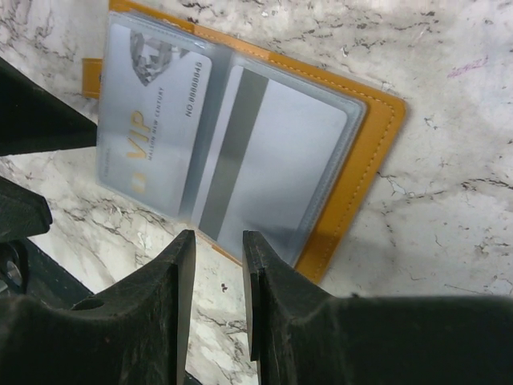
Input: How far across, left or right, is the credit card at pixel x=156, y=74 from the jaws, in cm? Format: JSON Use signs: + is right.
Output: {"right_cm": -2.9}
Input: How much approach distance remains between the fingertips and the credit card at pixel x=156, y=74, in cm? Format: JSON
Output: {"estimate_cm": 6.6}
